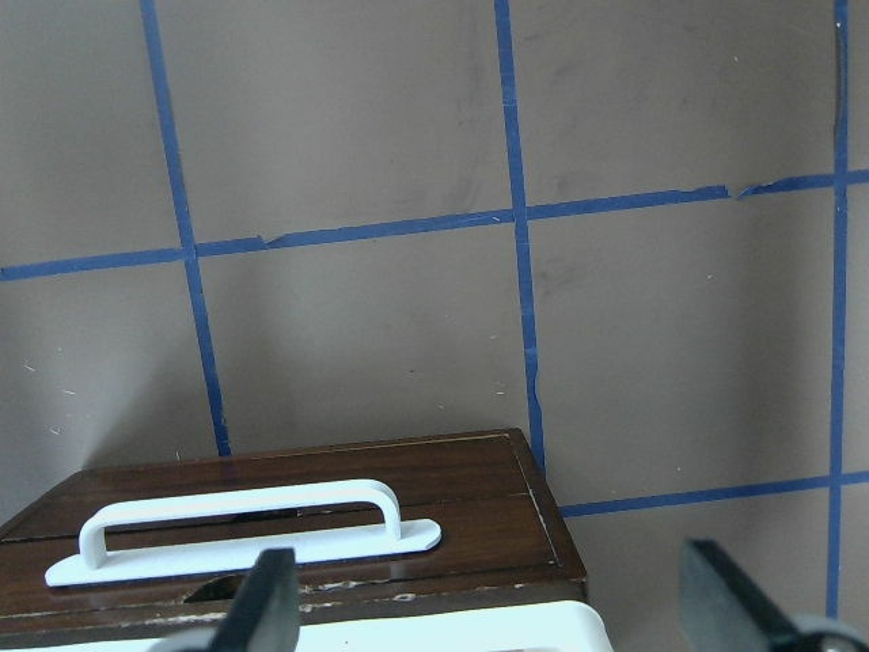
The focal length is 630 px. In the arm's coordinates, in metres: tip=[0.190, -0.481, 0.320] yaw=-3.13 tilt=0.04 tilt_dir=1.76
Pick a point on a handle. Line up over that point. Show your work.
Handle: at (245, 504)
Spot straight below the gripper: (451, 346)
Gap right in the image ~ -0.111 m
Gap up in the image ~ -0.054 m
Image right, in the arm's axes = (cos(yaw), sin(yaw)) = (cos(-3.13), sin(-3.13)) = (-1.000, -0.012)
Image up, in the arm's axes = (-sin(yaw), cos(yaw)) = (0.012, -1.000)
Move = gap right * image right + gap up * image up = -0.111 * (-1.000, -0.012) + (-0.054) * (0.012, -1.000) = (0.110, 0.055) m
New position = tip + move = (0.190, -0.481) + (0.110, 0.055) = (0.300, -0.426) m
Distance to move = sqrt(0.110**2 + 0.055**2) = 0.123 m
Already lined up (within 0.02 m)? 0.123 >= 0.02, so no
